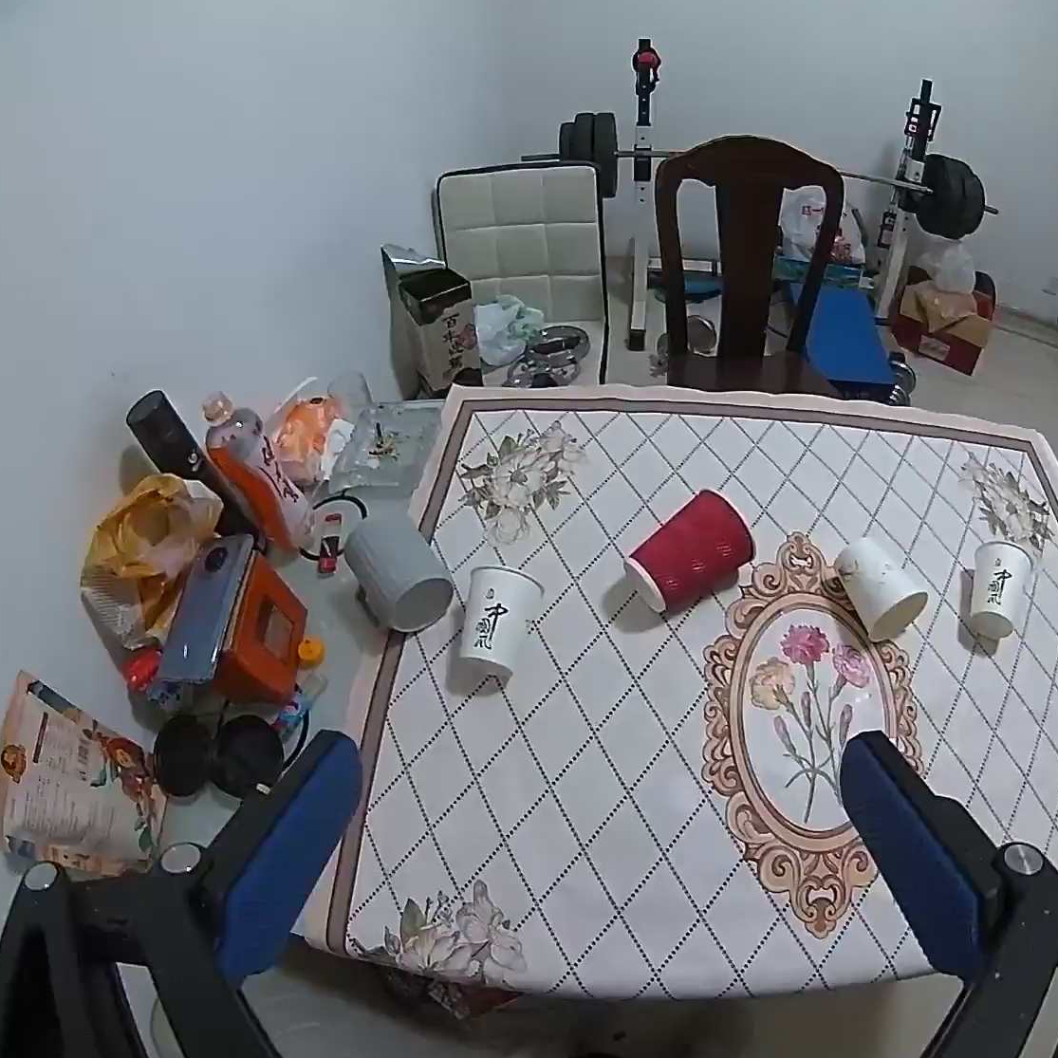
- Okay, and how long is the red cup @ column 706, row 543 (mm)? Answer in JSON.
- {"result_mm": 122}
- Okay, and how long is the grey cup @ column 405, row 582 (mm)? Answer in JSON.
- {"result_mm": 127}
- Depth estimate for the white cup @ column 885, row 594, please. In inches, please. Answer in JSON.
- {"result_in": 20}
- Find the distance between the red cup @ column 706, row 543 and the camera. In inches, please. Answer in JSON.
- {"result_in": 21}
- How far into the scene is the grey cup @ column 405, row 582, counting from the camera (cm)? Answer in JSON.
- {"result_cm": 52}
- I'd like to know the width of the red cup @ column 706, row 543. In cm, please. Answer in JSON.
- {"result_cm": 8}
